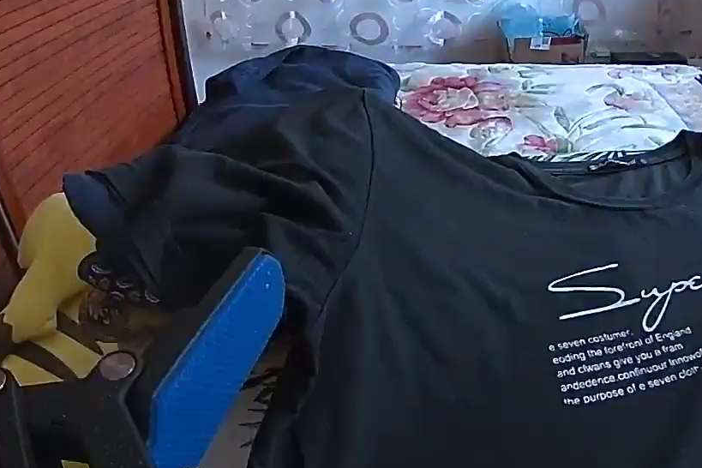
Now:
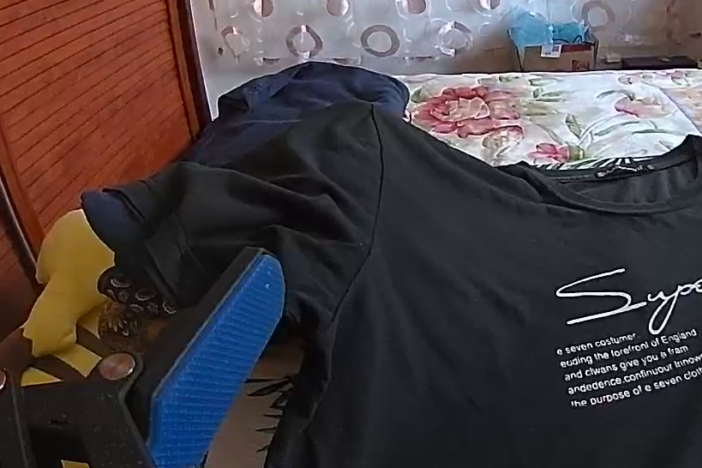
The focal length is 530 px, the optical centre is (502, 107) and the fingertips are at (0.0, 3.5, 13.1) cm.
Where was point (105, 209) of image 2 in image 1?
[87, 193]
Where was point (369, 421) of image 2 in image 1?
[357, 418]
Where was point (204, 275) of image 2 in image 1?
[190, 266]
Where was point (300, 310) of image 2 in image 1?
[286, 302]
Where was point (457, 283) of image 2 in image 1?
[447, 276]
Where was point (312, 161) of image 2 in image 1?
[301, 147]
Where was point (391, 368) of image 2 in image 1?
[379, 363]
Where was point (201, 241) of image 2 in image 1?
[186, 229]
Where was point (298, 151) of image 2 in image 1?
[287, 136]
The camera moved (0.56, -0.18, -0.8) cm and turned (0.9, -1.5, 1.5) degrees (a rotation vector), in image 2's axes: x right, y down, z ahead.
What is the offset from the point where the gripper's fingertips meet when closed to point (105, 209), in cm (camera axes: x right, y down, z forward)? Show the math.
Match in image 1: (87, 193)
Lens distortion: too large to triangulate
Depth by eye ~ 22.9 cm
Right of the camera ~ -22.1 cm
Down from the camera ~ 5.7 cm
Offset = (right, down, depth) - fingertips = (-22.1, 5.7, 22.9) - (0.0, 3.5, 13.1) = (-22.1, 2.2, 9.8) cm
Between the fingers? no
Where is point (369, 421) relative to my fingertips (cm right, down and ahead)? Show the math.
Match in image 1: (357, 418)
Lens distortion: too large to triangulate
Depth by eye ~ 22.7 cm
Right of the camera ~ -6.7 cm
Down from the camera ~ 15.8 cm
Offset = (right, down, depth) - fingertips = (-6.7, 15.8, 22.7) - (0.0, 3.5, 13.1) = (-6.7, 12.3, 9.6) cm
Between the fingers? no
